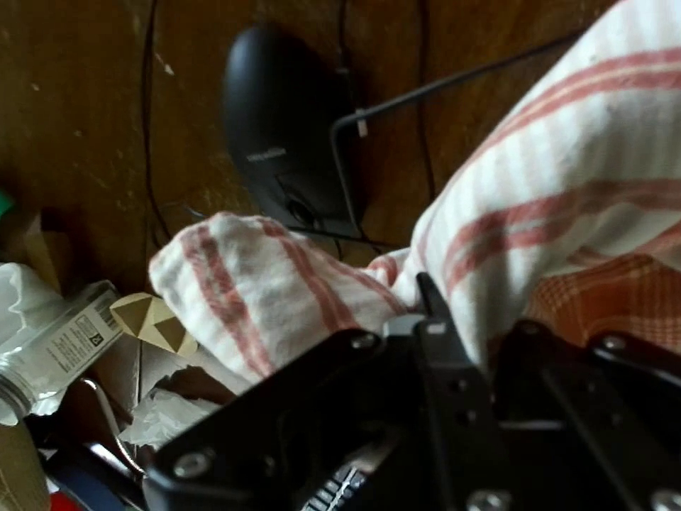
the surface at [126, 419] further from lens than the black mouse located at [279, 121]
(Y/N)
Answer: Y.
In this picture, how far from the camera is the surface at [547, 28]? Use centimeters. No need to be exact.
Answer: The camera is 20 cm from the surface at [547, 28].
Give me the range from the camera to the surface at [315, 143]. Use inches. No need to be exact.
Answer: 9 in.
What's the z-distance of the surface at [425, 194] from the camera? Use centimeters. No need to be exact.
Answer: The depth is 25 cm.
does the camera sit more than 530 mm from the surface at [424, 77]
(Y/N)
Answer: N.
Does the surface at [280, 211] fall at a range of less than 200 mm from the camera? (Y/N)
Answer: N.
